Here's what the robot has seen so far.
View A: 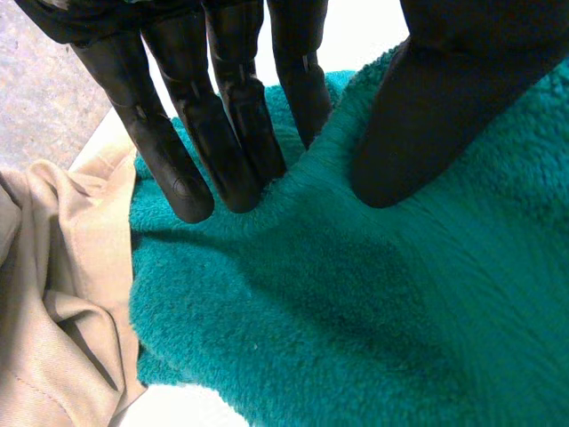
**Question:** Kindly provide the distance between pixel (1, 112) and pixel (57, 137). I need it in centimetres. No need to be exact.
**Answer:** 8

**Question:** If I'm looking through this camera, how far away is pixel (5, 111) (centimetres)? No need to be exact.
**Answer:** 54

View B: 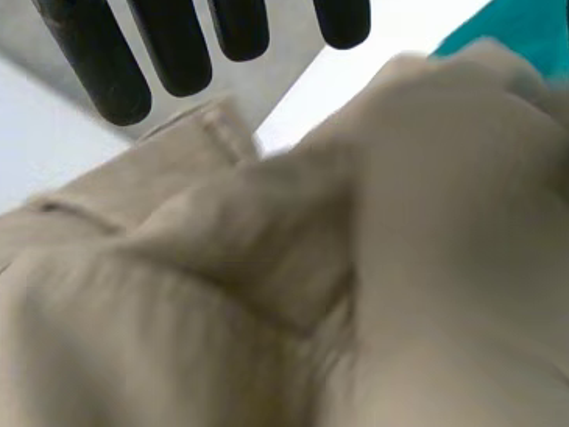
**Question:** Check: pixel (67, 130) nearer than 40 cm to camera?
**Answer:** no

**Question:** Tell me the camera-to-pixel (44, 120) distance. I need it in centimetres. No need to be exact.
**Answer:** 65

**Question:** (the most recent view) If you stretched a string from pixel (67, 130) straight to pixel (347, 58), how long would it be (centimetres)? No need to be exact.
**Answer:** 30

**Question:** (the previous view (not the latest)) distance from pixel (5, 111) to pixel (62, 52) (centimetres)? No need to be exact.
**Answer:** 13

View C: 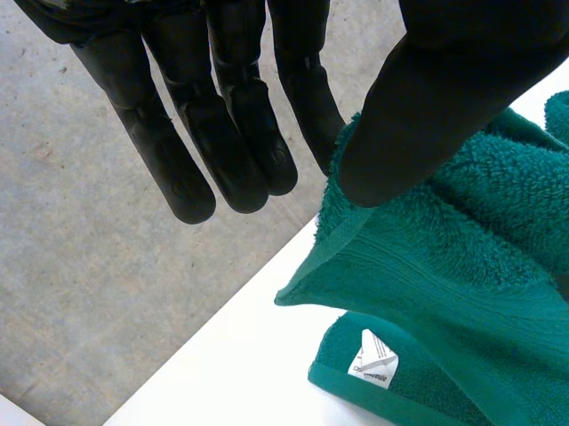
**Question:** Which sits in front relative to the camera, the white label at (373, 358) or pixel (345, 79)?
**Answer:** white label at (373, 358)

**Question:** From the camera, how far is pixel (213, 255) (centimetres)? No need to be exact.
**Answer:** 67

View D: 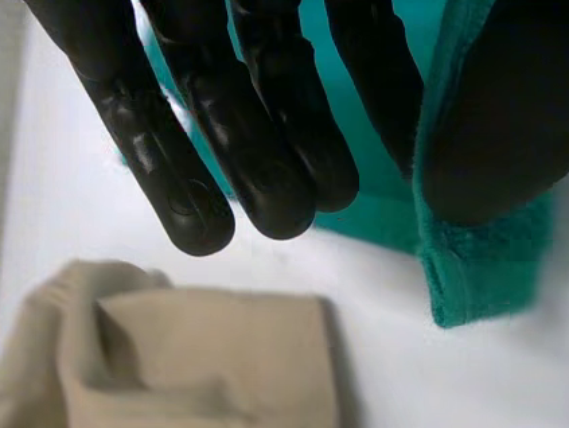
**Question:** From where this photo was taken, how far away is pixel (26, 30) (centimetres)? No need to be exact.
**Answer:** 72

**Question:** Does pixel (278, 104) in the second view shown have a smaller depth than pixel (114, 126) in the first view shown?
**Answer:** no

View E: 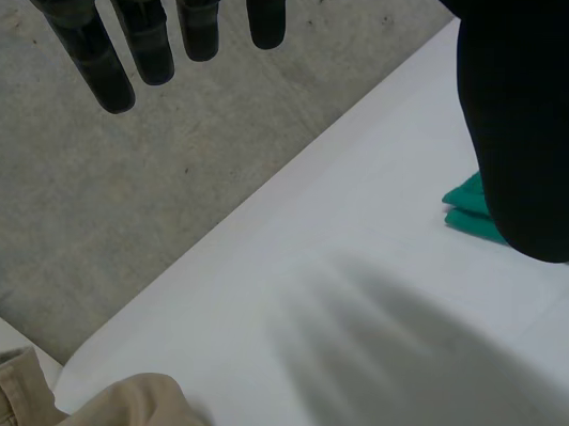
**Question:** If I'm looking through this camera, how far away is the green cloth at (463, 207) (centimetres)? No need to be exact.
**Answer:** 28

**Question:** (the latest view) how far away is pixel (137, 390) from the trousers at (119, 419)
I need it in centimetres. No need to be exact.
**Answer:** 2

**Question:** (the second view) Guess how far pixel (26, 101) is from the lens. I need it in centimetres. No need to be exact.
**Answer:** 64

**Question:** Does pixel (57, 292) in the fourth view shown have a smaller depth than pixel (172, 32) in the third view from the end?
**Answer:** no

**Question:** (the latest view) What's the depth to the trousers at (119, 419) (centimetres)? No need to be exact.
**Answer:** 24

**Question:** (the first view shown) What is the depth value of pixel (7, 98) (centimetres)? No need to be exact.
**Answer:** 54

